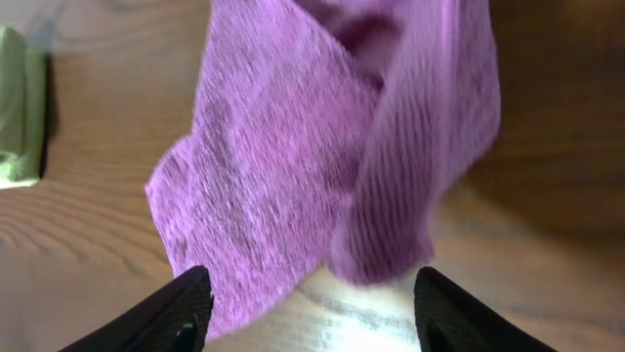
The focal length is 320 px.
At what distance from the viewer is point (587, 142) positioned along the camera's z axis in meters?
0.111

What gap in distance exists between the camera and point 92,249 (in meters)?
0.289

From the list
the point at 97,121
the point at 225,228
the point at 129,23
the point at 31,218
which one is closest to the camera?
the point at 225,228

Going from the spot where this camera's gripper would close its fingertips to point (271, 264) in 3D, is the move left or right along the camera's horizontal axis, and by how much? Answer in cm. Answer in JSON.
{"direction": "left", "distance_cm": 2.0}

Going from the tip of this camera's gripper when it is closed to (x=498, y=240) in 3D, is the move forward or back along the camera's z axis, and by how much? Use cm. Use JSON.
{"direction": "forward", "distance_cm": 2.9}

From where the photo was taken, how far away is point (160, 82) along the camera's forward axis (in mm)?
244

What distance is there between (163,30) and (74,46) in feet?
0.499

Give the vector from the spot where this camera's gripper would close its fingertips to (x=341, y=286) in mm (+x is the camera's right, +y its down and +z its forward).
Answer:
(16, 21, 64)

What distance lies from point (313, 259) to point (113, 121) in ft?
0.754

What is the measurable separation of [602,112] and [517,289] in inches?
2.76

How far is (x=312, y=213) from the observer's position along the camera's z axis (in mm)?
155

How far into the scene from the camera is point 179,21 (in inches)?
9.22

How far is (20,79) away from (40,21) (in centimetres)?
9.5

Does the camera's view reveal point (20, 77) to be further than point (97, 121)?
Yes

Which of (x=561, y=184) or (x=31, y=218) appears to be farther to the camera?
(x=31, y=218)

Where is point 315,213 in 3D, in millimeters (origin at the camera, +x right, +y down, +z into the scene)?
(3, 19, 154)

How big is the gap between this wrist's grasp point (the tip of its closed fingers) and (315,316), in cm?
8.1

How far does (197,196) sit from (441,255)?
141 millimetres

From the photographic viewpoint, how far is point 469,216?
0.425 ft

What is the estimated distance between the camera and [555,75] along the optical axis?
116mm

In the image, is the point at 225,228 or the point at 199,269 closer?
the point at 199,269

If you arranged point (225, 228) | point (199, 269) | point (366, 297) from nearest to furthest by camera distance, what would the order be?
point (199, 269)
point (366, 297)
point (225, 228)

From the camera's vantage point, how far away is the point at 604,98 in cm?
10.9

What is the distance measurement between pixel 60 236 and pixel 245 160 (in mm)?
276

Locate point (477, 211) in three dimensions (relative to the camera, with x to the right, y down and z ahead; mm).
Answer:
(68, 15, 128)

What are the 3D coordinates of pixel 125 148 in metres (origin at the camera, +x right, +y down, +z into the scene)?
(-0.155, -0.022, 0.265)

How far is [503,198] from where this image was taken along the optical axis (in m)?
0.123
